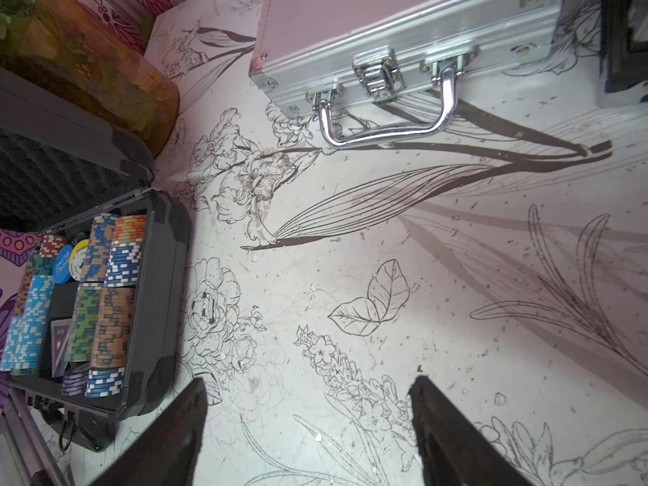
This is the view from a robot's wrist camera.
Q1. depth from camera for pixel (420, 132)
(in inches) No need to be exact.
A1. 8 in.

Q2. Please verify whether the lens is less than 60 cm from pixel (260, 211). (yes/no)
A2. Yes.

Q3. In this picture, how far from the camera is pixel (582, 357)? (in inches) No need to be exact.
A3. 6 in.

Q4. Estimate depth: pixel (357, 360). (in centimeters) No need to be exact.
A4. 20 cm.

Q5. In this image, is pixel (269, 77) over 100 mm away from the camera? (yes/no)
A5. Yes.

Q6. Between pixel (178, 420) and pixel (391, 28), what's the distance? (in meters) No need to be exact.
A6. 0.22 m.

